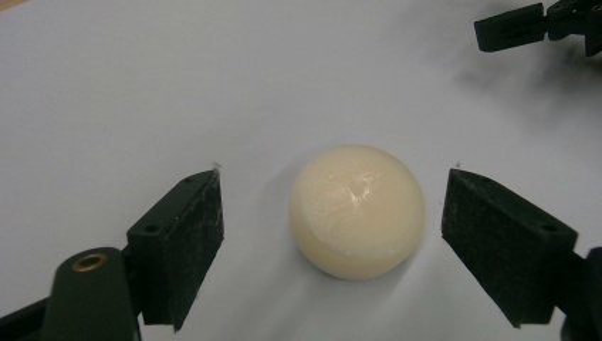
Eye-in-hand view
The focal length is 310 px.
The cream round ball measures 6.3 cm across.
The distance between the lens and the cream round ball is 13.9 cm.
